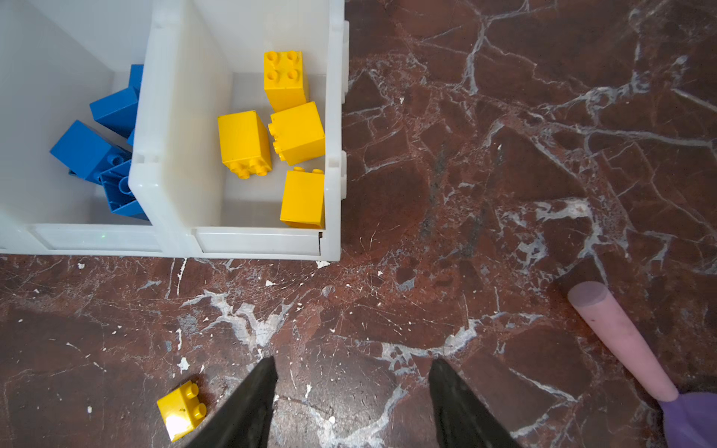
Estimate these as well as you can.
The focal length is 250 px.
(1) Distance from the end of the fingers to the small yellow brick at (302, 204), please.
Solution: 12.9 cm
(2) Could you tell me the side and height adjustment to line the gripper up with the blue brick at (88, 154)?
Solution: Left: 20.2 cm, up: 4.5 cm
(3) What lateral correction lines the TCP up with the yellow lego at (242, 131)?
Solution: Left: 8.4 cm
(4) If the end effector travels 10 cm straight along where it's pointed, does it stop short of the yellow lego at (242, 131)? True or false?
Solution: True
(5) Would moving the gripper 3.4 cm in its pointing direction leave it still before the pink cylinder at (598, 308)? True or false?
Solution: True
(6) To center the gripper's aim on the yellow lego at (242, 131), which vertical direction in the camera picture?
Solution: Up
